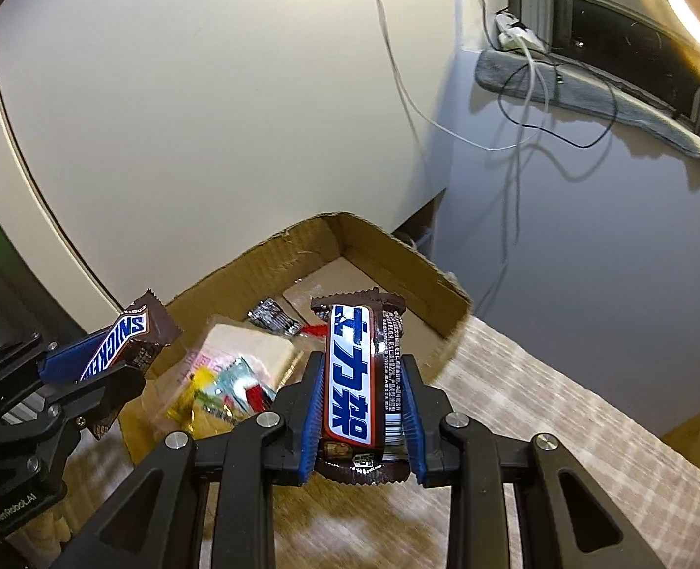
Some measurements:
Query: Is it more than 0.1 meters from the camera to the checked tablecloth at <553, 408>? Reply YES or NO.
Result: YES
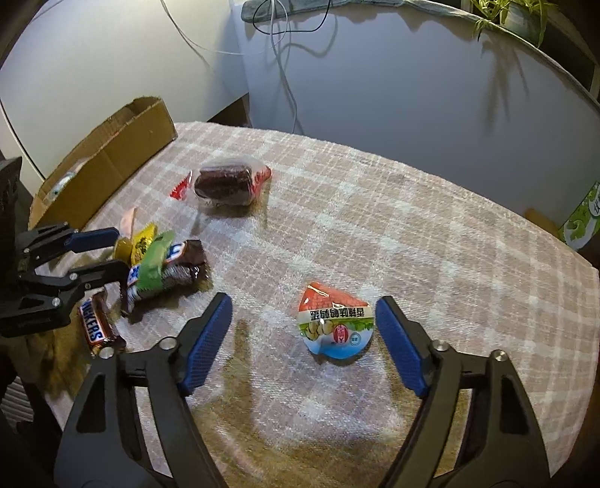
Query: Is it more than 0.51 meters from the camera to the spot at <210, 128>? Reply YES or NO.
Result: NO
